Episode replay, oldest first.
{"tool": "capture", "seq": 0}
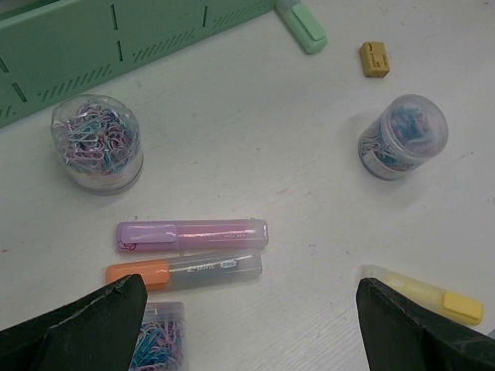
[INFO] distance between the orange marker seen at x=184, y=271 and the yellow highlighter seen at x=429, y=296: 211 mm
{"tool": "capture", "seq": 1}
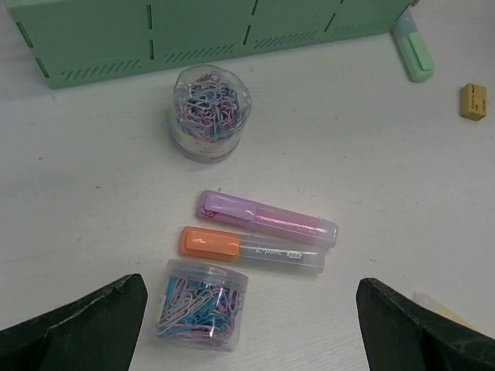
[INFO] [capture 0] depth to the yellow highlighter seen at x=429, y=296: 339 mm
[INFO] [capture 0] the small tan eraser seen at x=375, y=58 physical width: 27 mm
